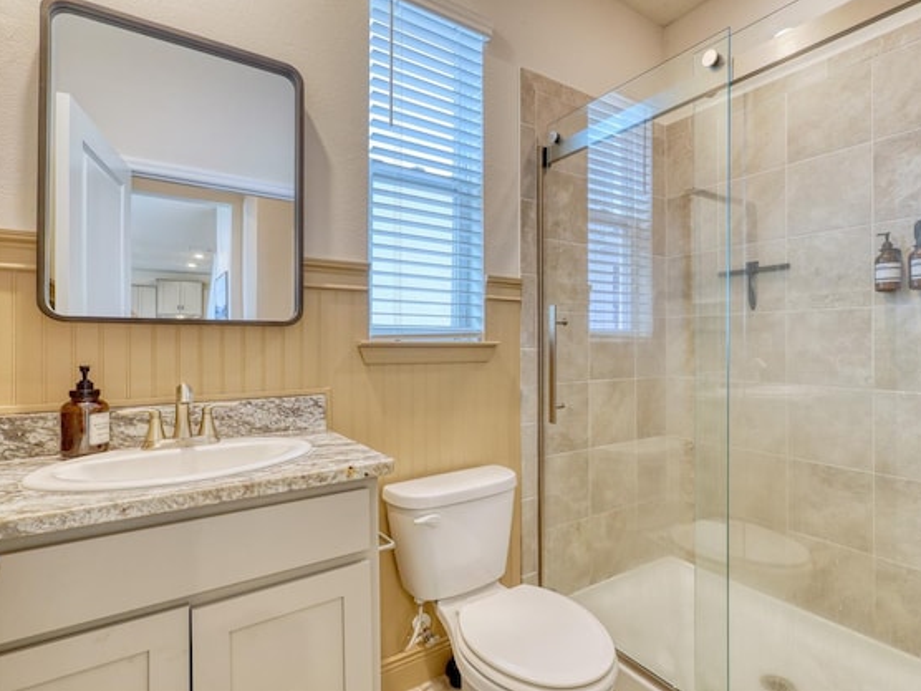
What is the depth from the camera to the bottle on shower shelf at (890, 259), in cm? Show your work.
Opposite edges: (888, 232), (888, 293)
Real size parallel to the image plane ≈ 20.8 cm
Apparent size = 293 - 232 = 61 px
Focal length ≈ 480 px
Distance from the camera = focal length · real size / apparent size = 480 · 20.8 / 61 = 163.7 cm
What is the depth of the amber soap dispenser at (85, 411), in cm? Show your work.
Opposite edges: (85, 365), (85, 455)
Real size parallel to the image plane ≈ 20.0 cm
Apparent size = 455 - 365 = 90 px
Distance from the camera = focal length · real size / apparent size = 480 · 20.0 / 90 = 106.7 cm
